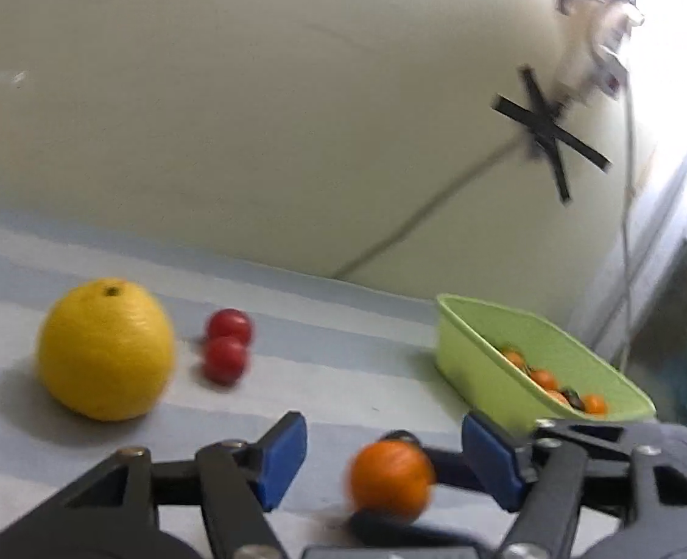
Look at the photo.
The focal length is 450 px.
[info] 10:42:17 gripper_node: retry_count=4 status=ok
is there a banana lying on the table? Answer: no, no banana in view
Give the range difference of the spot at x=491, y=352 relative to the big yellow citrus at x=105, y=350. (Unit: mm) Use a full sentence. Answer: The depth of the spot at x=491, y=352 exceeds that of the big yellow citrus at x=105, y=350 by 136 mm.
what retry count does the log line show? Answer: the log line shows a retry count of 4.
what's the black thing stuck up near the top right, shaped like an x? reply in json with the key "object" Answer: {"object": "crossed strips of black tape"}
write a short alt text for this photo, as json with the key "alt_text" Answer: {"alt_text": "a robot gripper over a striped surface with round fruits and a green container nearby"}
